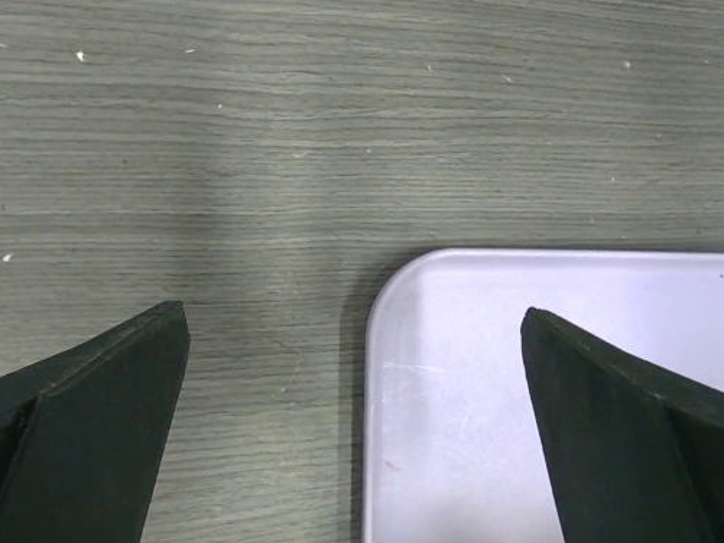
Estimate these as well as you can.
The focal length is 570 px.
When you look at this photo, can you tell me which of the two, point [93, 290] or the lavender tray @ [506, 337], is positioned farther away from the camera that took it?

The lavender tray @ [506, 337]

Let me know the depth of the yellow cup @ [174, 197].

I can't spot any yellow cup.

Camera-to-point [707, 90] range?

Around 0.261 meters

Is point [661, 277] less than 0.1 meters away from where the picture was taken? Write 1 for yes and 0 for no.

0

